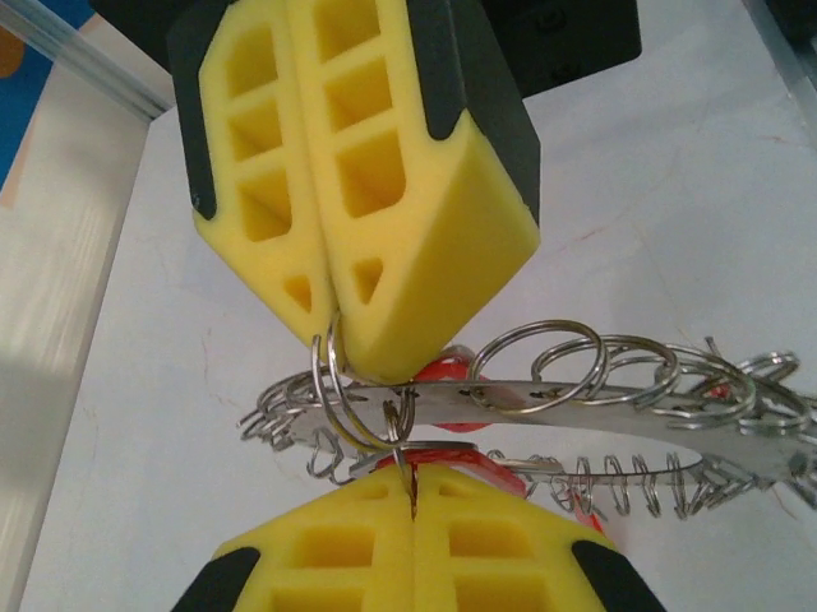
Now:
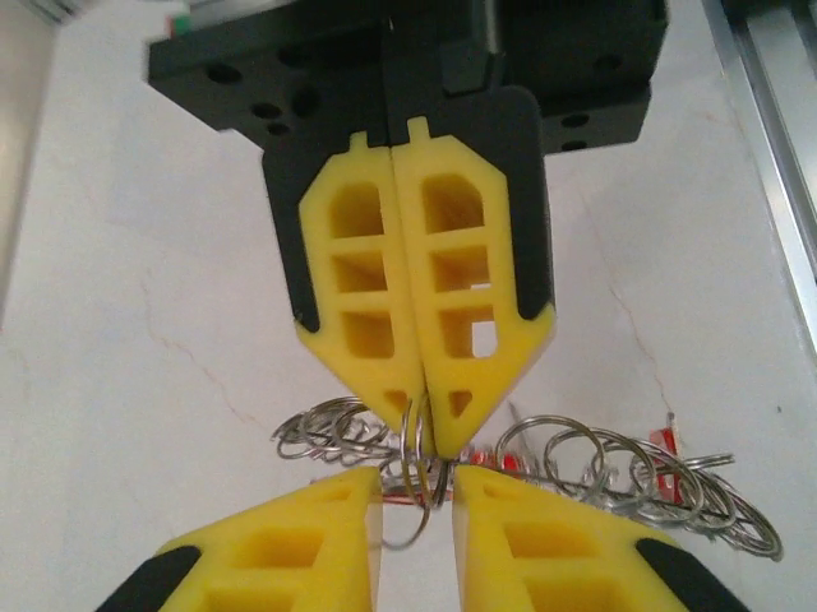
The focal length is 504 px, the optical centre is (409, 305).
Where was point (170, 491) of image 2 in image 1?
hidden
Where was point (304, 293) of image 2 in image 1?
moved
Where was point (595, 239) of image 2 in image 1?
[659, 273]
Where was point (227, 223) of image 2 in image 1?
hidden
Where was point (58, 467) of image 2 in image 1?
[115, 528]
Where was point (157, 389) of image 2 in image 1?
[211, 447]
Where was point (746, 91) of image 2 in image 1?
out of view
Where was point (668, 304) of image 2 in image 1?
[751, 339]
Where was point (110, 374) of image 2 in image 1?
[169, 433]
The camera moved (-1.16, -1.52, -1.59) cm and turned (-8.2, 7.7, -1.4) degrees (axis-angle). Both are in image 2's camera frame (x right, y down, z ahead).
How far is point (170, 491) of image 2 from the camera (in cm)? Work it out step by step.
Match in image 1: hidden, so can't triangulate
Estimated depth ~ 38.6 cm
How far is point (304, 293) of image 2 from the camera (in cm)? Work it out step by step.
Match in image 1: it moved, so can't triangulate
Estimated depth ~ 10.0 cm
